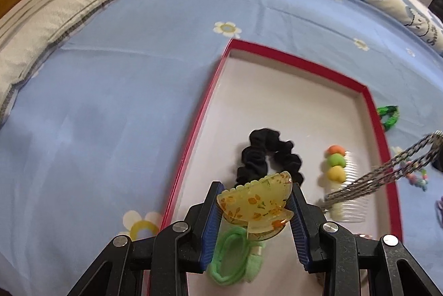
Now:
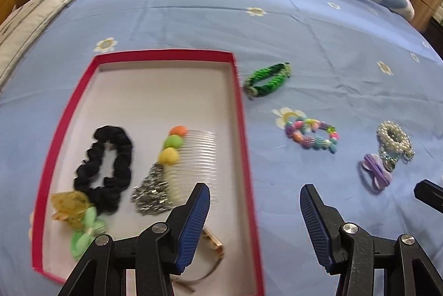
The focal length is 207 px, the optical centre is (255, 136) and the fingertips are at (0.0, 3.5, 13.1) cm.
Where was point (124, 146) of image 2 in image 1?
[292, 155]
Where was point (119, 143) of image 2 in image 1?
[285, 150]
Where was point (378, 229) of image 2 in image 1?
[442, 254]
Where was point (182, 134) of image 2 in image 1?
[343, 155]
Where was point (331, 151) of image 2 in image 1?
[423, 189]
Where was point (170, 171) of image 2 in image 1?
[339, 188]
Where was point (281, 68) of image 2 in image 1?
[394, 110]
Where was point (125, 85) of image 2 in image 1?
[261, 81]
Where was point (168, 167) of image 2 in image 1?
[337, 184]
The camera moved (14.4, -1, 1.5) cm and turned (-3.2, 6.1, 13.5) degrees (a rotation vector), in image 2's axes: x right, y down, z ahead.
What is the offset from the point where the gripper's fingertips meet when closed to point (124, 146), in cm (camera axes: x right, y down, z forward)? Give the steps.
In image 1: (292, 155)
Lens distortion: too large to triangulate
Estimated depth ≈ 17.2 cm
Right of the camera ≈ -12.7 cm
Down from the camera ≈ 1.0 cm
Offset = (right, down, depth) − fingertips = (-12.7, 1.0, 17.2) − (0.0, 3.5, 13.1) = (-12.7, -2.5, 4.1) cm
Between the fingers? no
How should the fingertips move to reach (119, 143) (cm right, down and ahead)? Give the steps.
In image 1: (285, 150)
Lens distortion: too large to triangulate
Estimated depth ≈ 17.3 cm
Right of the camera ≈ -13.5 cm
Down from the camera ≈ 0.7 cm
Offset = (right, down, depth) − fingertips = (-13.5, 0.7, 17.3) − (0.0, 3.5, 13.1) = (-13.5, -2.8, 4.2) cm
Between the fingers? no
